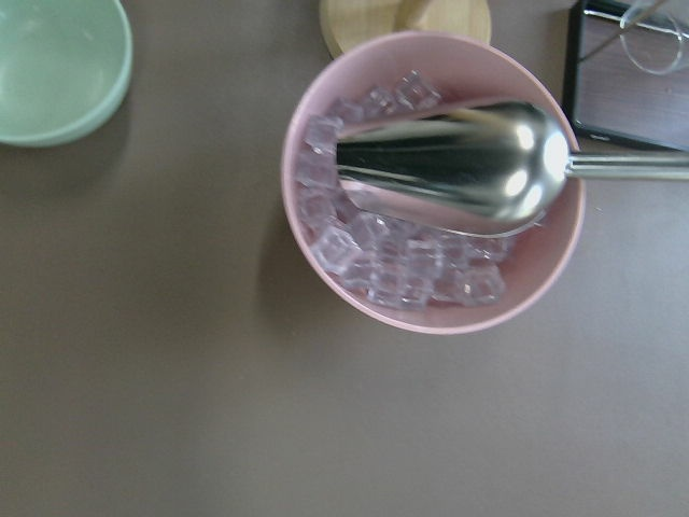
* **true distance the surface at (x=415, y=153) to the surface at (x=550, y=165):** 8.3 cm
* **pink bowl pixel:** (x=484, y=310)
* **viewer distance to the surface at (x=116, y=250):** 36.2 cm
